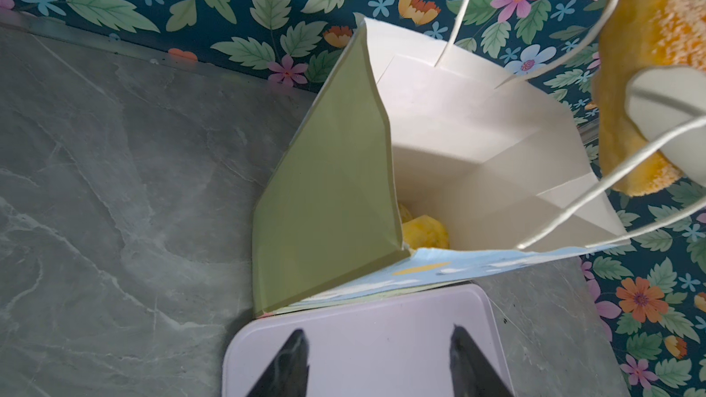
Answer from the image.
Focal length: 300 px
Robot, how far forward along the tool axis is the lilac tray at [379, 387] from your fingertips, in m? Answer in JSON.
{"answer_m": 0.143}
